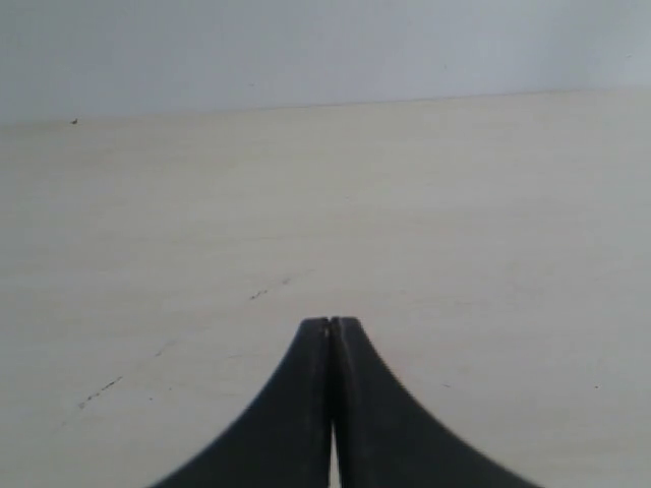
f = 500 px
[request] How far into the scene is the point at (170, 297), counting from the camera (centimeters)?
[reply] 38.4
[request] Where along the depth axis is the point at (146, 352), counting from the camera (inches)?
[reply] 13.5
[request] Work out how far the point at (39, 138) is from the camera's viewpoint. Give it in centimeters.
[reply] 60.9
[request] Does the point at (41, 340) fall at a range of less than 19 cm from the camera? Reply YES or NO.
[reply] NO
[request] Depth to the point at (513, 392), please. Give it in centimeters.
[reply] 30.7
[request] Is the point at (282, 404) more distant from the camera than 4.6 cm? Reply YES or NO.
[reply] YES
